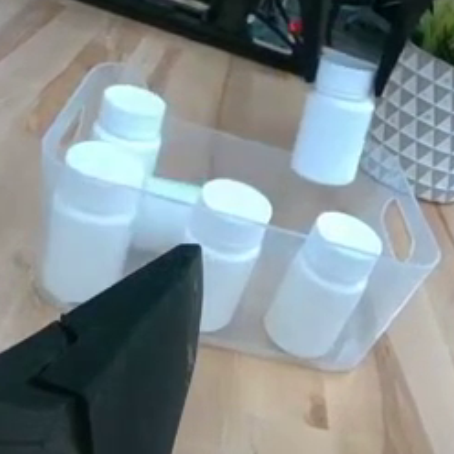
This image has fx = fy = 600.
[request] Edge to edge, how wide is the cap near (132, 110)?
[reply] ~0.033m.
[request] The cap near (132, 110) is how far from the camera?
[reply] ~0.332m.
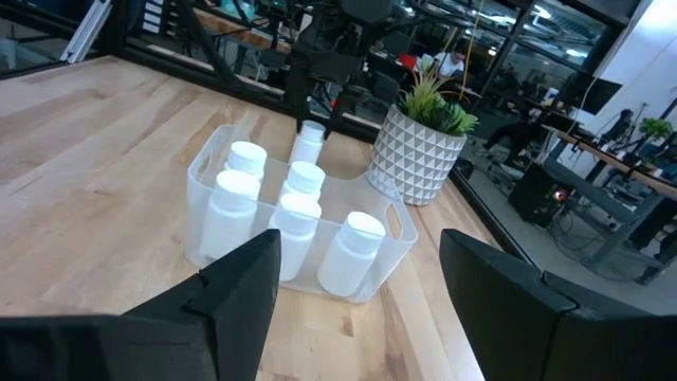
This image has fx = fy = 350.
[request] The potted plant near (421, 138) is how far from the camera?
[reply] ~0.502m.
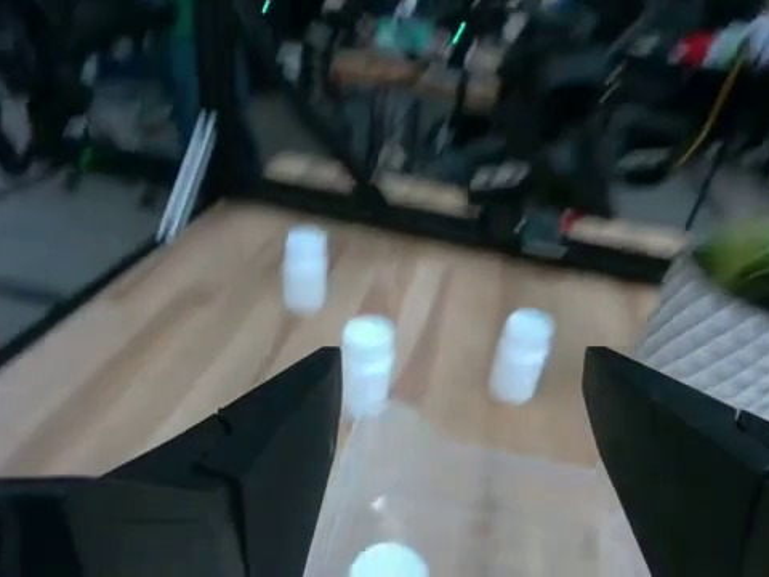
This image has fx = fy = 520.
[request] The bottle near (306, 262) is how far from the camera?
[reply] ~0.478m.
